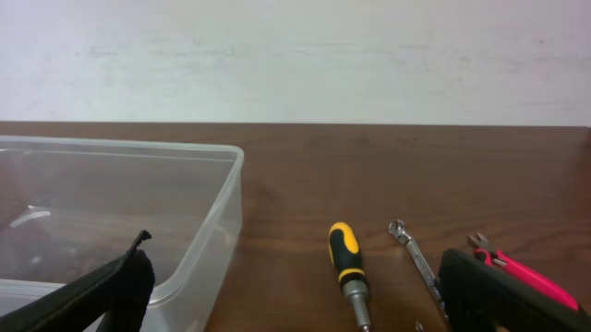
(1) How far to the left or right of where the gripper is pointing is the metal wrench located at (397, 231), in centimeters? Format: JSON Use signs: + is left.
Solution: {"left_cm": -11.7}
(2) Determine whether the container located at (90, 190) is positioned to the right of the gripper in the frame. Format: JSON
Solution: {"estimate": false}
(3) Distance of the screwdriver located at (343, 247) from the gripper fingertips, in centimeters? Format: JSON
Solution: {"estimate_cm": 20.4}
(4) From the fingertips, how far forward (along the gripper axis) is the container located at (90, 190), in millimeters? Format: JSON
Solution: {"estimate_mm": 220}
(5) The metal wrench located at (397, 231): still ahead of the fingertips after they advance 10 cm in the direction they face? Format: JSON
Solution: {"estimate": true}
